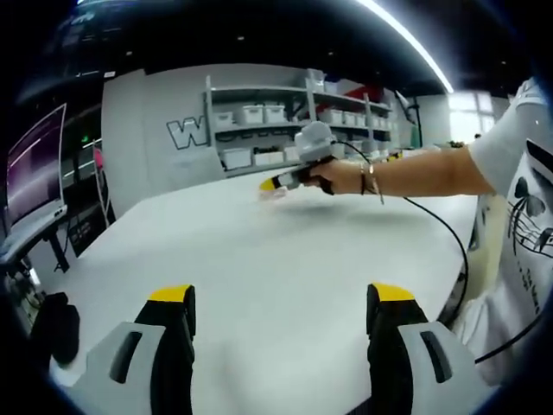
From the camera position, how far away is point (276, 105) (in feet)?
9.555

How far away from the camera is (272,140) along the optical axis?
10.210 feet

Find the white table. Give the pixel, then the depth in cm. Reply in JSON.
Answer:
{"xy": [259, 259], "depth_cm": 23.7}

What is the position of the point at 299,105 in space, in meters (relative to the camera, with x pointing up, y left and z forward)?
(1.978, -0.376, 3.138)

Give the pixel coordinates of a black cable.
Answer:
[454,232]

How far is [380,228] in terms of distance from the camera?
268mm

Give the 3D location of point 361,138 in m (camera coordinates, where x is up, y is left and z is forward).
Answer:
(1.544, -1.834, 3.624)

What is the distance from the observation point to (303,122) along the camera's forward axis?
8.467 feet

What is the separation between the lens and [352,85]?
12.208 feet

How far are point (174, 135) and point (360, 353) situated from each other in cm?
299.5

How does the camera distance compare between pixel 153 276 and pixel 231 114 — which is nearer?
pixel 153 276

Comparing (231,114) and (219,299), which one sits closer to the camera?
(219,299)

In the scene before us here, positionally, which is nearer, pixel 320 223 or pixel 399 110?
pixel 320 223

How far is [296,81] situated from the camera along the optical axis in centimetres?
308.3

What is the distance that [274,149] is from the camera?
10.148 feet

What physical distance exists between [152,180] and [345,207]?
2.755 meters

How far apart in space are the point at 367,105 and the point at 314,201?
3781 millimetres

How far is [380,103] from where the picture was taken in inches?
158.07

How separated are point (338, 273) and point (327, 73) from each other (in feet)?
15.075
